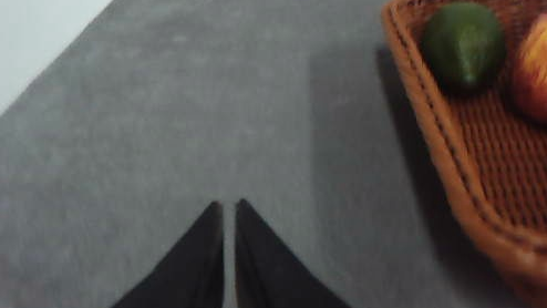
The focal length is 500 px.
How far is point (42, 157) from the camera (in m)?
0.384
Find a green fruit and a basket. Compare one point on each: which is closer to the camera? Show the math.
Green fruit: at (463, 44), depth ≈ 34.7 cm
Basket: at (487, 160), depth ≈ 30.9 cm
Compare the depths: 30.9 < 34.7
Answer: basket
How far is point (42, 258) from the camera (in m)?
0.294
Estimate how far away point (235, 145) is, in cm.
36.8
